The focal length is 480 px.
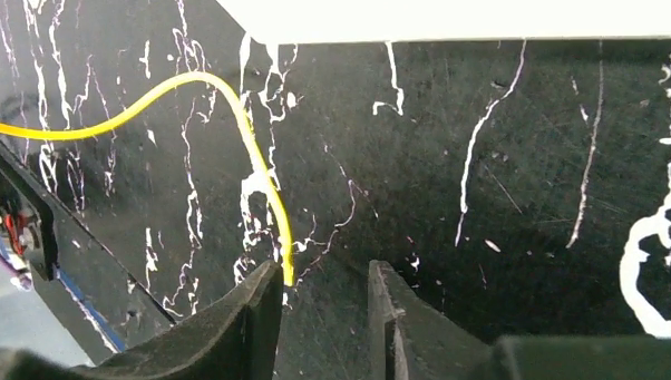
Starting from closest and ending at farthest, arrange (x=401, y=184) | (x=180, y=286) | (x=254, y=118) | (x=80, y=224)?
(x=401, y=184)
(x=254, y=118)
(x=180, y=286)
(x=80, y=224)

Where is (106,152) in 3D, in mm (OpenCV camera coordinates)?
(-124, -20, 267)

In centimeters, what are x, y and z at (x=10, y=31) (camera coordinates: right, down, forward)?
(-21.0, -10.2, 32.1)

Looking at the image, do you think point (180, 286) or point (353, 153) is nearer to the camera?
point (353, 153)

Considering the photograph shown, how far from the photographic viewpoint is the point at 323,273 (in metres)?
0.17

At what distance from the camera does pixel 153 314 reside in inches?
11.04

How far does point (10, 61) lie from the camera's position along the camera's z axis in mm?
335

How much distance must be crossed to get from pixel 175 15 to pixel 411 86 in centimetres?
11.3

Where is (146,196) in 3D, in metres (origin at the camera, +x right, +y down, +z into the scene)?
(-0.096, 0.004, 0.247)

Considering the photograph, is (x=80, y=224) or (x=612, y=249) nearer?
(x=612, y=249)

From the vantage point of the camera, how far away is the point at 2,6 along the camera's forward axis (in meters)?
0.32

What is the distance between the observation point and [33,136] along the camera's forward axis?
1.028 ft

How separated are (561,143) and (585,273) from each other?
0.03 m

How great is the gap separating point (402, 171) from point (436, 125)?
1.7 centimetres

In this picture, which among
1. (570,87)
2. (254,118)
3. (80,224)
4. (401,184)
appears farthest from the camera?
(80,224)

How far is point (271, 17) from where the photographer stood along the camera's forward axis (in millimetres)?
106

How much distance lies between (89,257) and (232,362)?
0.29m

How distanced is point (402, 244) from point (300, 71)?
0.208 ft

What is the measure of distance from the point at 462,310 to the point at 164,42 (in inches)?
6.23

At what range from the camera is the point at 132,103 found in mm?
235

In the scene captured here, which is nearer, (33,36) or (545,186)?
(545,186)

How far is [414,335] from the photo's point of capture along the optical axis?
8.3 centimetres

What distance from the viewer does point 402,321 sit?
0.09 metres
